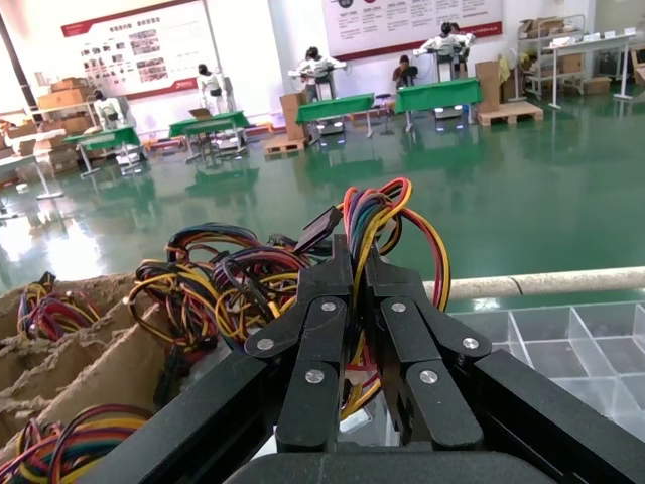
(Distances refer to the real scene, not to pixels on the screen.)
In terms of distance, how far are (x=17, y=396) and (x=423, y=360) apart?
0.42 meters

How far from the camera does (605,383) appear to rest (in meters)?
0.42

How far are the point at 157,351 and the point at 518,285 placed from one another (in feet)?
1.42

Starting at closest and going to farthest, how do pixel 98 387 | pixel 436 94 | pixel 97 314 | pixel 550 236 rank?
pixel 98 387, pixel 97 314, pixel 550 236, pixel 436 94

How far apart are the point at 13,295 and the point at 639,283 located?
0.78 m

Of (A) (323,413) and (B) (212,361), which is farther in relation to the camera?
(B) (212,361)

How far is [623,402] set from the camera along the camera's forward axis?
40.8cm

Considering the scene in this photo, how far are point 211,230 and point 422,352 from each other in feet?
1.24

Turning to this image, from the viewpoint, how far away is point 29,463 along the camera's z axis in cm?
24.6

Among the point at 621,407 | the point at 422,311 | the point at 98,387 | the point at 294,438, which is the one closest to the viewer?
the point at 294,438

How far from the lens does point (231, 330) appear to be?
0.36 metres

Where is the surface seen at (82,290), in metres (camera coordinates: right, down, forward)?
(-0.296, 0.060, 0.541)

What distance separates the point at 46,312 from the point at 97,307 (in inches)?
2.72

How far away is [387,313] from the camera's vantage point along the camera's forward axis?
0.373ft

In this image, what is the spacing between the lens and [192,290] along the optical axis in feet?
1.27

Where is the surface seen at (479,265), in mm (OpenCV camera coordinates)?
(896, 136, 2499)

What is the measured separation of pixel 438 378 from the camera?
0.09 meters

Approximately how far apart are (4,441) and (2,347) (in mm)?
132

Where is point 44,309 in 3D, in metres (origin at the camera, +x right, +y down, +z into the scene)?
(-0.293, 0.071, 0.462)

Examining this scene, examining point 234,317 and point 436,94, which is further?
point 436,94

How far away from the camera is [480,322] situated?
549 millimetres

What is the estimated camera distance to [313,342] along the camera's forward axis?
0.10m

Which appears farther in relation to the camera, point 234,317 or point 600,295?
point 600,295
